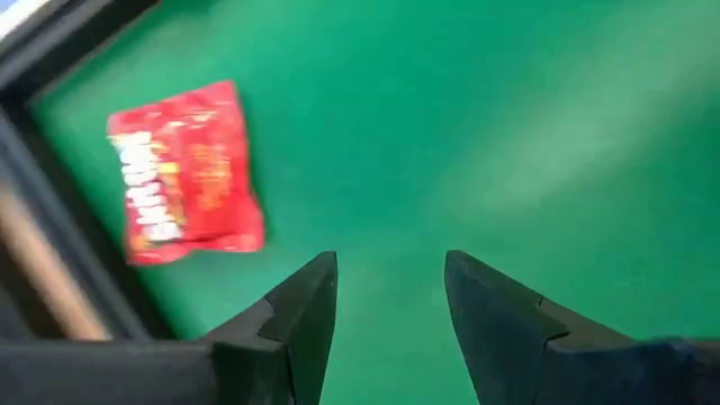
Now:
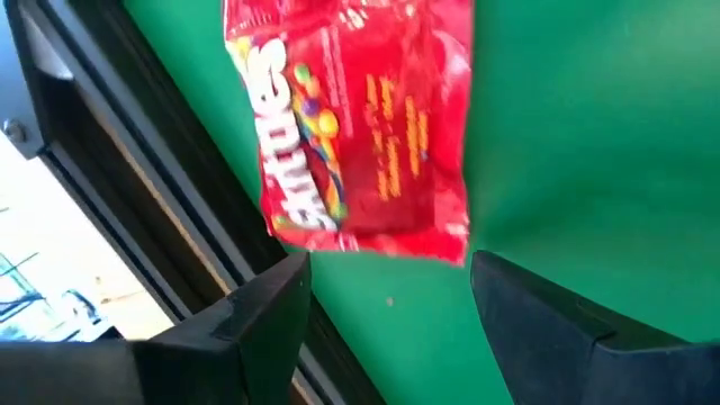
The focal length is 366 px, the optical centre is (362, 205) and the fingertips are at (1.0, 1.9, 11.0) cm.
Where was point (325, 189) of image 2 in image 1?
[172, 204]
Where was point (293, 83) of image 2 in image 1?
[152, 149]
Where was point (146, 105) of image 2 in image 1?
[51, 176]
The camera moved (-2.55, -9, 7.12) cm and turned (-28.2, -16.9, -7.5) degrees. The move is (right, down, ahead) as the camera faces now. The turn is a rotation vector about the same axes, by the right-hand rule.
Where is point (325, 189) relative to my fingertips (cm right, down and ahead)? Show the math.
Match in image 1: (172, 204)
Lens distortion: small
With the camera's turn undone = (172, 204) rotated by (28.2, 16.9, 7.5) degrees = (293, -3)
Parallax in y = -3 − 189 = -192 px
Pixels from centre = -3 − 205 = -208 px
Depth = (focal length × move down − pixels from centre × move ahead) / parallax = (366 × (-9) − (-208) × 7.12) / (-192) = (-3294 − (-1480.96)) / (-192) = -1813.04 / (-192) = 9.4 cm
Right of the camera = (x − centre x) × depth / focal length = (325 − 362) × 9.4 / 366 = -1.0 cm
Down from the camera = (y − centre y) × depth / focal length = (189 − 205) × 9.4 / 366 = -0.4 cm
From the fingertips = (right, down, depth) − fingertips = (-1.0, -0.4, 9.4) − (1.0, 1.9, 11.0) = (-2.0, -2.3, -1.6) cm
Between the fingers? no
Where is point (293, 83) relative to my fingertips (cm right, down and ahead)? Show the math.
Match in image 1: (152, 149)
Lens distortion: small
With the camera's turn undone = (152, 149) rotated by (28.2, 16.9, 7.5) degrees = (270, -73)
Parallax in y = -73 − 83 = -156 px
Pixels from centre = -73 − 205 = -278 px
Depth = (focal length × move down − pixels from centre × move ahead) / parallax = (366 × (-9) − (-278) × 7.12) / (-156) = (-3294 − (-1979.36)) / (-156) = -1314.64 / (-156) = 8.4 cm
Right of the camera = (x − centre x) × depth / focal length = (293 − 362) × 8.4 / 366 = -1.6 cm
Down from the camera = (y − centre y) × depth / focal length = (83 − 205) × 8.4 / 366 = -2.8 cm
From the fingertips = (right, down, depth) − fingertips = (-1.6, -2.8, 8.4) − (1.0, 1.9, 11.0) = (-2.6, -4.7, -2.6) cm
Between the fingers? no
